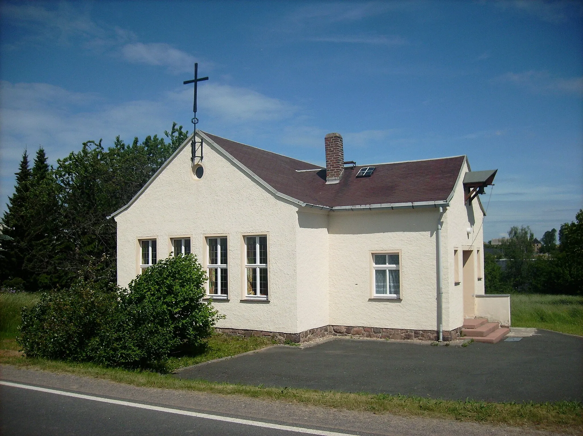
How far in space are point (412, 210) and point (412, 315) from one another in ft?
9.99

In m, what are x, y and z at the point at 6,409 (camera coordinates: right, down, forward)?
(-4.03, 2.71, 7.20)

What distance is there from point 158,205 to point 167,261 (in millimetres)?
5150

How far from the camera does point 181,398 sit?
7.79 m

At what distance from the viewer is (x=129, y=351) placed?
998 cm

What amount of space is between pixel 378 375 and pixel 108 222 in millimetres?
23059

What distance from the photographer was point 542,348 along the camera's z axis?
13477 mm

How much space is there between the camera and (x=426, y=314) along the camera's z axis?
14.6m

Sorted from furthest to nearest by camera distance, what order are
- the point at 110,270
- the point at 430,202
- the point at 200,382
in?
the point at 110,270
the point at 430,202
the point at 200,382

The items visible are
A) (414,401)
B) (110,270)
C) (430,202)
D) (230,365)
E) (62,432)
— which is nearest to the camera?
(62,432)

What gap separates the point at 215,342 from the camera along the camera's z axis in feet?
47.2

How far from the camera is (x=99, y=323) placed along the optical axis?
35.6 feet

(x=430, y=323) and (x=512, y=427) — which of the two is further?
(x=430, y=323)

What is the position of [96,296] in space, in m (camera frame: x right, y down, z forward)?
(-4.38, 1.76, 11.46)

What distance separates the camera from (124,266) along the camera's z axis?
18078 mm

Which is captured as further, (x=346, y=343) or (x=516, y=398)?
(x=346, y=343)

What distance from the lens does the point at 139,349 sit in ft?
33.1

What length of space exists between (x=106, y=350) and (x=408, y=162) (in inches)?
474

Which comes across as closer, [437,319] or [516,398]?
[516,398]

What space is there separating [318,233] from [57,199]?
73.0 feet

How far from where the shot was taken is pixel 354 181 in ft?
58.0

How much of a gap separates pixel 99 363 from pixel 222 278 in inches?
230

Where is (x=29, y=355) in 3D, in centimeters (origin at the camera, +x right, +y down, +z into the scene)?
(-577, 304, 1122)
